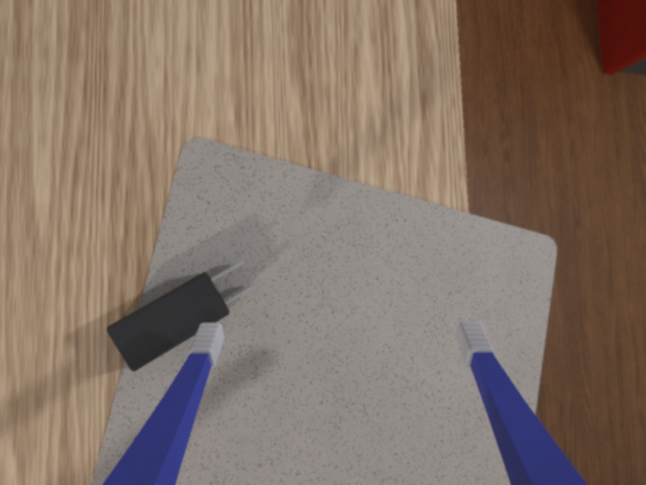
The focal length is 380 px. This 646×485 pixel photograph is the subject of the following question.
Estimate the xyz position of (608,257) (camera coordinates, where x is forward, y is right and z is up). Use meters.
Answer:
(1.314, 0.973, -0.050)

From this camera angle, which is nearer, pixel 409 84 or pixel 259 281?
pixel 259 281

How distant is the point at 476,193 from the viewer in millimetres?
1215

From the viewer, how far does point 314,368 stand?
202 mm

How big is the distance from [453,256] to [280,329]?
4.30 inches

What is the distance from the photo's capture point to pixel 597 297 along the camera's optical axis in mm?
1290

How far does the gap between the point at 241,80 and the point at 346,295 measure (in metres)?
0.129

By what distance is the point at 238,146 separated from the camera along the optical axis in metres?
0.203

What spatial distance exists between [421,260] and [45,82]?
21.1 centimetres

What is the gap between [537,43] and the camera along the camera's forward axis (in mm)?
1315

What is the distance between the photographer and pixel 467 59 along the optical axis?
124.6 cm

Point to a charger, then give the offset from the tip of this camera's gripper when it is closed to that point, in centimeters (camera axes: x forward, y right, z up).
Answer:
(170, 319), offset (1.5, -7.5, 0.1)

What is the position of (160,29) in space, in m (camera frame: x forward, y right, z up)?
(0.199, -0.084, 0.110)

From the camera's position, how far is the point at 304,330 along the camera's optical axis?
20.3 centimetres

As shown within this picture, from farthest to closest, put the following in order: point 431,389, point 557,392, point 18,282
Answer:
point 557,392
point 431,389
point 18,282

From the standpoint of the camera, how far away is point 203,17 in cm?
20.4

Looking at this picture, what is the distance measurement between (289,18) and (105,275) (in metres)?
0.167

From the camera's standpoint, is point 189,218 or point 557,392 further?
point 557,392
